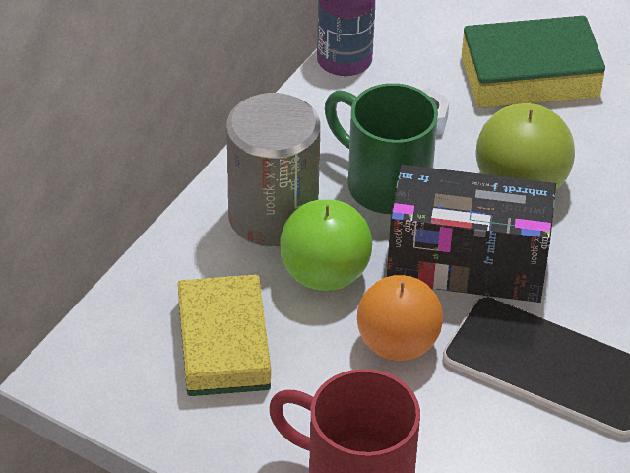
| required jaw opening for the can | 0.07 meters |
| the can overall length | 0.13 meters |
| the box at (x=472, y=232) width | 0.12 meters |
